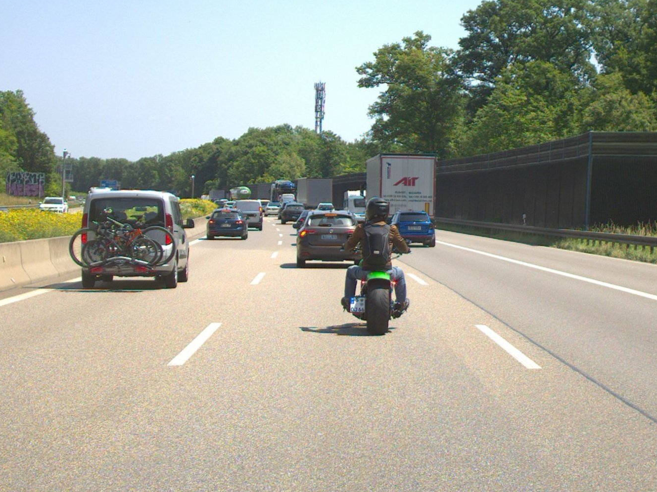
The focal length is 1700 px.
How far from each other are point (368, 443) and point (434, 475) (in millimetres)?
1364

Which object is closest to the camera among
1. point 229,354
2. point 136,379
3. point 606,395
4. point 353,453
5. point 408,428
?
point 353,453

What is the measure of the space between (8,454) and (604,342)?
10.5 metres

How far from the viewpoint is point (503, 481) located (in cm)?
953

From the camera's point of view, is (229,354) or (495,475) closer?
(495,475)

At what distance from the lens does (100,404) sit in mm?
13307

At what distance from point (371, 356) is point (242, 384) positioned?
10.1 ft

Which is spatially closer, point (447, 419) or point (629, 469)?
point (629, 469)

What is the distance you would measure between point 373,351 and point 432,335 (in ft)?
7.13

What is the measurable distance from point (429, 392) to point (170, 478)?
5.00 metres

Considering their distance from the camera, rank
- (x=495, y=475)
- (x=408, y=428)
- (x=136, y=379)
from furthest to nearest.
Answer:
(x=136, y=379), (x=408, y=428), (x=495, y=475)

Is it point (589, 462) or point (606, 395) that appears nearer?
point (589, 462)

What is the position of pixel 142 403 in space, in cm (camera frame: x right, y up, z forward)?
(-146, -123, 1343)

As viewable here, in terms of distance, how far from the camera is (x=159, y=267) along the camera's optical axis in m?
29.8

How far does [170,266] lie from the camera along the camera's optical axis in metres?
30.2

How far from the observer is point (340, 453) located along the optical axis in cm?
1075

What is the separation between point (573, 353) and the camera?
60.1ft

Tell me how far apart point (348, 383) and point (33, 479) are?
563 cm

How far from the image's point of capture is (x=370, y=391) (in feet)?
47.2

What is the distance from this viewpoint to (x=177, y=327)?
21.9 m

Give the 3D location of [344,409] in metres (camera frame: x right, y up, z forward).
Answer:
(0.12, -1.26, 13.13)

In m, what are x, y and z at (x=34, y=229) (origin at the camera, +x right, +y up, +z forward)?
(-6.14, 0.34, 35.61)

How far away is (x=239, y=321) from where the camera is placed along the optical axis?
75.5 feet
